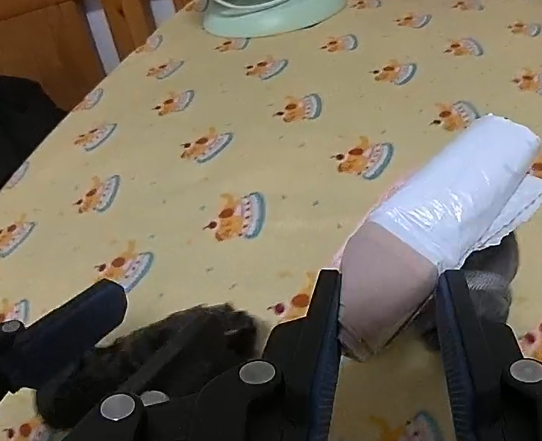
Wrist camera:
1. What's the camera's distance to point [308, 362]?
9 cm
2. Point [86, 54] to point [373, 241], how far?
90 cm
3. Straight-line distance, point [308, 362] to point [162, 89]?
38 cm
